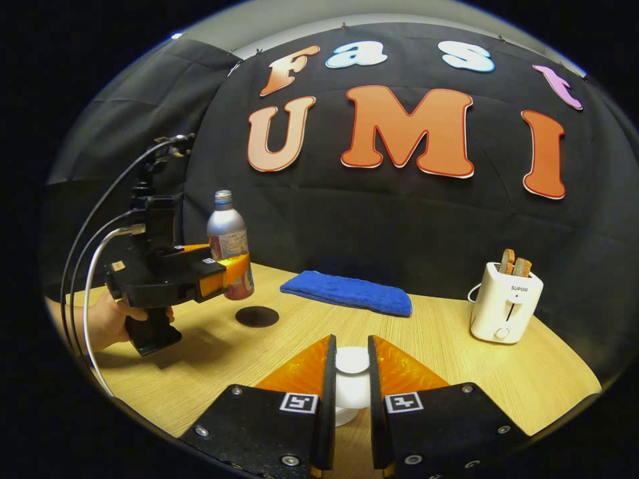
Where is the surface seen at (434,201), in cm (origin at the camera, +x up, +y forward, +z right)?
(12.4, 52.0, 31.5)

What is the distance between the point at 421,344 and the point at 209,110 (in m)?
1.480

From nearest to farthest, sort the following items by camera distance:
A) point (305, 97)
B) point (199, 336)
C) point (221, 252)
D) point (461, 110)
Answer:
point (221, 252), point (199, 336), point (461, 110), point (305, 97)

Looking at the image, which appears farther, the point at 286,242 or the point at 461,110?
the point at 286,242

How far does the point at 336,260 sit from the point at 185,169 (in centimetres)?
93.0

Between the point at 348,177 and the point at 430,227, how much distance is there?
0.298 metres

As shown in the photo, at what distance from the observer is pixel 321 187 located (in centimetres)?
67.0

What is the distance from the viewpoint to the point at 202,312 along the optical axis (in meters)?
0.435

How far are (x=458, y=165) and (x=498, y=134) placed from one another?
0.183m

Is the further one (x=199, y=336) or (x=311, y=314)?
(x=311, y=314)

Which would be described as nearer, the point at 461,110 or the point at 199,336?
the point at 199,336

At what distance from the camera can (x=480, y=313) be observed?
0.334 metres

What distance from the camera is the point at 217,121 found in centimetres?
86.6

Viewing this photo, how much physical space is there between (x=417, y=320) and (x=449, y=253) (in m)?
0.241

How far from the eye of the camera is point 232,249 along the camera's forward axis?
289mm

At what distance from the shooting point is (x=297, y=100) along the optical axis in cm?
64.8

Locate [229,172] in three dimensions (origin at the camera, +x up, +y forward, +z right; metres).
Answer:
(0.341, 0.866, -0.418)

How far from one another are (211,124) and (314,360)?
1.263 metres

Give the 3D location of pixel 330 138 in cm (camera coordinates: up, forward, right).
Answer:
(36.8, 61.5, 2.5)

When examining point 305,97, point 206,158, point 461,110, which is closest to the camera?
point 461,110

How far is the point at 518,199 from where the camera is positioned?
37.7 centimetres

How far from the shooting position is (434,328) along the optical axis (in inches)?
16.02

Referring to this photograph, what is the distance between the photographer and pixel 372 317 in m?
0.479
